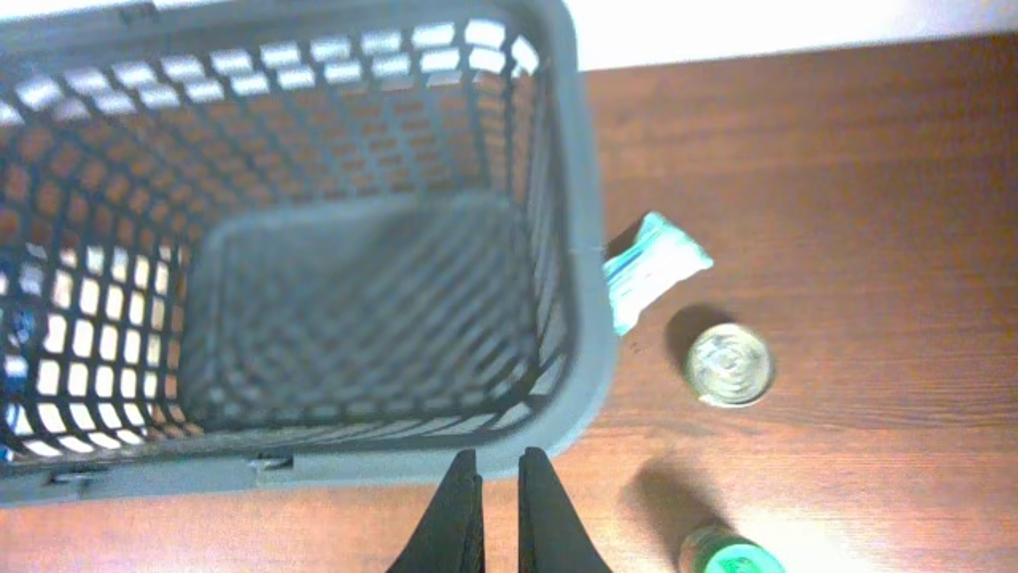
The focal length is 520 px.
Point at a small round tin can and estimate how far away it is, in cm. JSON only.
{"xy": [729, 360], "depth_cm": 47.6}
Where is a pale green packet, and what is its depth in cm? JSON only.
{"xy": [665, 257], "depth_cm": 50.6}
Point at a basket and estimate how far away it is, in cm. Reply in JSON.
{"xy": [306, 309], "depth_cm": 53.0}
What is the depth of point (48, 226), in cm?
39.5
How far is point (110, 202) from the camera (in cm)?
44.5
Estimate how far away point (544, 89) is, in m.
0.297
